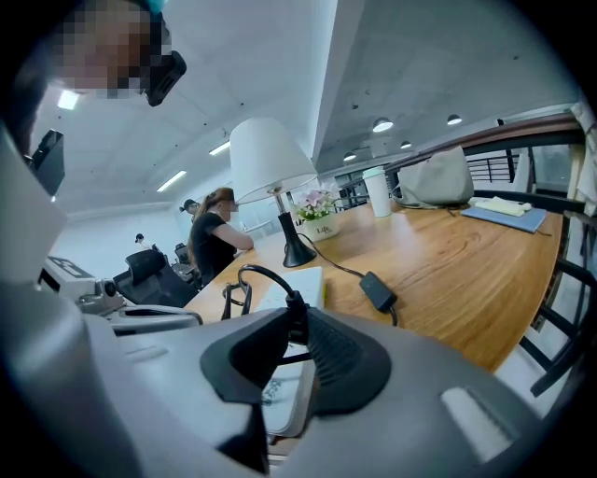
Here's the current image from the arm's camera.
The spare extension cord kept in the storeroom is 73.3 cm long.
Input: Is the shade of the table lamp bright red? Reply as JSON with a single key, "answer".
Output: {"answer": "no"}
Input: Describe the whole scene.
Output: A wooden table in a bright, office-like room holds a lamp, a pot of flowers, a lidded cup, a pale bag and a blue flat item. A person in a dark top sits at the far side, with black office chairs and other people behind. Part of a grey and black gripper fills the bottom of the view.
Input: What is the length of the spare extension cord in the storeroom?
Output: 73.3 cm
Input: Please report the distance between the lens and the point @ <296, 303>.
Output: 10 cm
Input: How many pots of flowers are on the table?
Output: There is one pot of flowers on the table.
